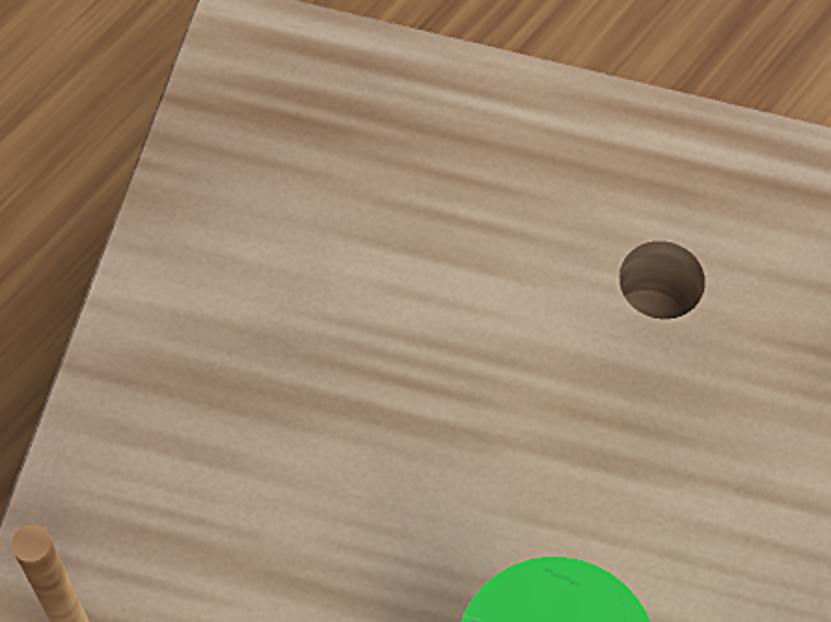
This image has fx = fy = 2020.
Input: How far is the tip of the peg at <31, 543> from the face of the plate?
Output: 43 millimetres
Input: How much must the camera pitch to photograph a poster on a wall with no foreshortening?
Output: 66 deg
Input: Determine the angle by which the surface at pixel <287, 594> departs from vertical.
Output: 90 deg
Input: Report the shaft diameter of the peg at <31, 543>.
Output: 4 millimetres
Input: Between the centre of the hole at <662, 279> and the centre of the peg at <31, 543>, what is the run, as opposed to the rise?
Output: 96 millimetres
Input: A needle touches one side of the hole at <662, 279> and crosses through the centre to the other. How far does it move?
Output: 13 millimetres
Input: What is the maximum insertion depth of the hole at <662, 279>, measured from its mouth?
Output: 17 millimetres
